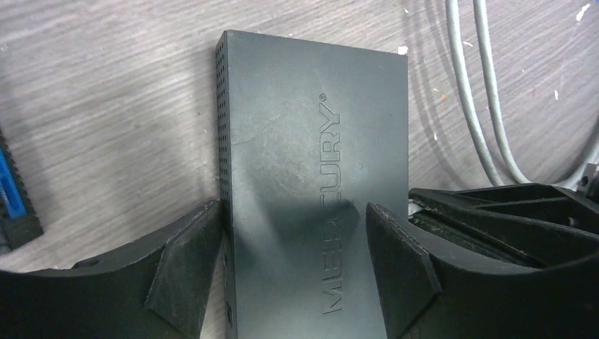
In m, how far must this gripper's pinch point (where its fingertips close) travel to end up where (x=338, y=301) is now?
0.053

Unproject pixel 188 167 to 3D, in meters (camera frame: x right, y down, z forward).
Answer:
(-0.053, -0.002, 0.146)

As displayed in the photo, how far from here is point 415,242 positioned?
92 millimetres

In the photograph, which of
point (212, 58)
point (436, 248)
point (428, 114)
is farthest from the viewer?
point (428, 114)

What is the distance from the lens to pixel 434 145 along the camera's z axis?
0.213 metres

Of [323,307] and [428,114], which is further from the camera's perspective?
[428,114]

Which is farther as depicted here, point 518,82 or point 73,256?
point 518,82

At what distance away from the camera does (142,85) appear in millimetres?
136

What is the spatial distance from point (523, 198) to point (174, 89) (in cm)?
19.9

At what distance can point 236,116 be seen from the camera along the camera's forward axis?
128 millimetres

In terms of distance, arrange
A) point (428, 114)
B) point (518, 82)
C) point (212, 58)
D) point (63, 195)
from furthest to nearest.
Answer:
point (518, 82) → point (428, 114) → point (212, 58) → point (63, 195)

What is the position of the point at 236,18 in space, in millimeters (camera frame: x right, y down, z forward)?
(-32, -77, 152)

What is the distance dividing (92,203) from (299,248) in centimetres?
9.3

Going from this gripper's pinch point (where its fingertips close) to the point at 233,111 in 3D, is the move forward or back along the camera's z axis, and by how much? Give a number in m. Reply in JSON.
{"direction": "back", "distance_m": 0.022}

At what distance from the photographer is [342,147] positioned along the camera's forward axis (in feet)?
0.495

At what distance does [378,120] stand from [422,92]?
2.72 inches

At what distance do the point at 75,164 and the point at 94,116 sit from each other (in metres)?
0.022

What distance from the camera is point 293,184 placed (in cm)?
14.1

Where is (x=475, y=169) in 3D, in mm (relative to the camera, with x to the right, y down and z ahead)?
(135, -2, 232)

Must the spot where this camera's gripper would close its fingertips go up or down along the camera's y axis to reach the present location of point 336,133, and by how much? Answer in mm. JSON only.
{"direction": "up", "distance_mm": 36}

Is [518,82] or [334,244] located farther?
[518,82]

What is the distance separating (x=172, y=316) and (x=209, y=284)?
0.036 meters

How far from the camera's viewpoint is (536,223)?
133 millimetres

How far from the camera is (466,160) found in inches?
8.97

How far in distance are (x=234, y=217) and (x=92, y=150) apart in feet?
0.221

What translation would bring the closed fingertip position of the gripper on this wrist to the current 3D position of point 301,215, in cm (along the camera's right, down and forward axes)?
(0.4, 0.3, -0.6)

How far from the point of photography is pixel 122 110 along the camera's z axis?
133 mm
